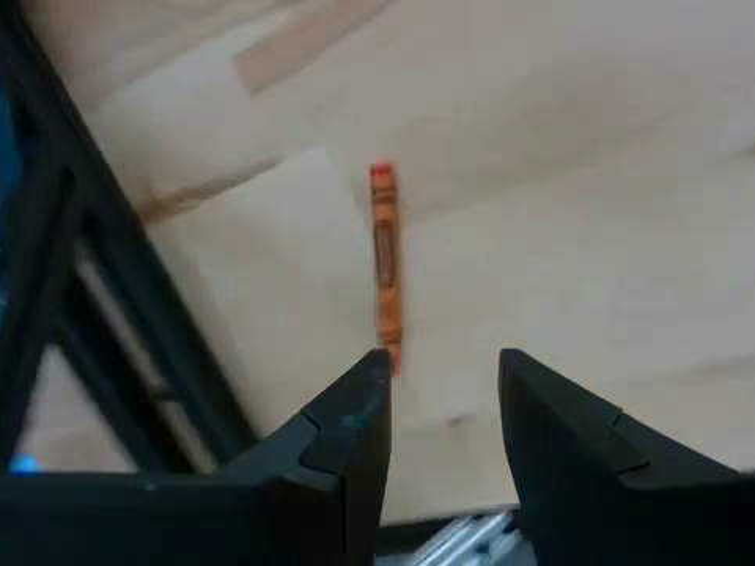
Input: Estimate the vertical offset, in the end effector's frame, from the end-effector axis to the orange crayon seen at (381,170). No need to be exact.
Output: 3 centimetres up.
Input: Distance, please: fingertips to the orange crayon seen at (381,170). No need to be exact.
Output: 11 centimetres.
